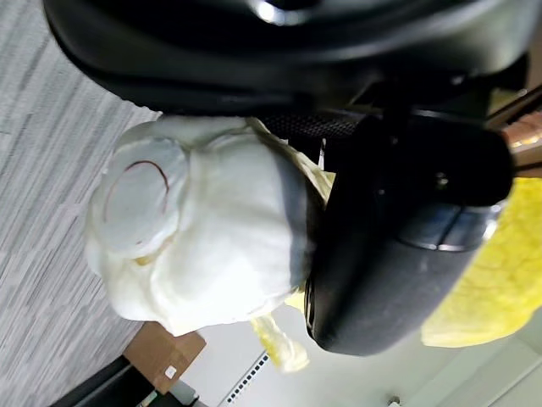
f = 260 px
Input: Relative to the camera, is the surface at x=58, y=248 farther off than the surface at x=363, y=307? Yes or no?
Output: Yes
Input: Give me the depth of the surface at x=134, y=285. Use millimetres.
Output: 72
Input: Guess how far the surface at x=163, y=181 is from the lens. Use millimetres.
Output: 70
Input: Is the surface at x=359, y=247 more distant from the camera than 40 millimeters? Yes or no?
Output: Yes
